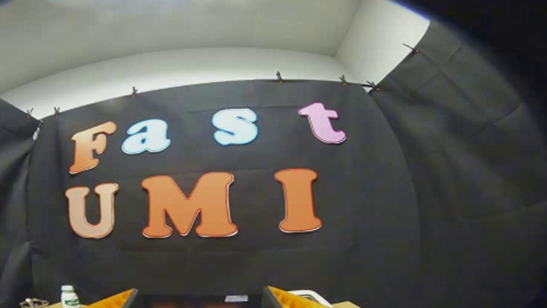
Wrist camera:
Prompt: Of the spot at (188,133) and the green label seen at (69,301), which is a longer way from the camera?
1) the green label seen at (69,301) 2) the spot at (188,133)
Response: 2)

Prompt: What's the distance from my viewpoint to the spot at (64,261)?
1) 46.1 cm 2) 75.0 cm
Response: 2)

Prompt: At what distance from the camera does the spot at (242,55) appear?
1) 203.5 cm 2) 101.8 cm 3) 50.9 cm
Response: 1)

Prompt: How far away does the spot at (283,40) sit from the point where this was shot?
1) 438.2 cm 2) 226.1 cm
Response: 2)

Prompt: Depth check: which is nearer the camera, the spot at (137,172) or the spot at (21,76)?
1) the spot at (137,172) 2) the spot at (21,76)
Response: 1)

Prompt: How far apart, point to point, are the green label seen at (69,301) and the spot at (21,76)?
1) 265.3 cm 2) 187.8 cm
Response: 1)

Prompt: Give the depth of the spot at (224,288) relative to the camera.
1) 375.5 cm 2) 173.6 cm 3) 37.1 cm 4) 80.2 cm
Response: 4)

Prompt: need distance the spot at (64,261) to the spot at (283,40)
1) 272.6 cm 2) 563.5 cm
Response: 1)

